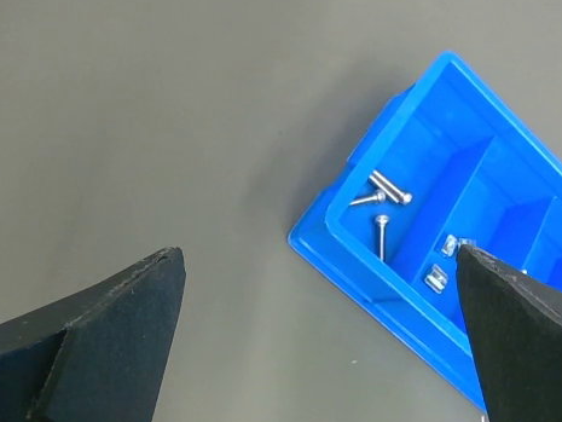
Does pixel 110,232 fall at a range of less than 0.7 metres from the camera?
Yes.
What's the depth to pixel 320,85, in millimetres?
Approx. 425 millimetres.
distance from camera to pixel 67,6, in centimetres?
Approx. 36.0 centimetres.
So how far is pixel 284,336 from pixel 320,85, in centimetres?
Approx. 22.1 centimetres.
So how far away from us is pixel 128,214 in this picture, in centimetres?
Approx. 34.6 centimetres.
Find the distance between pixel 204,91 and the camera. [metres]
Approx. 0.385 metres.
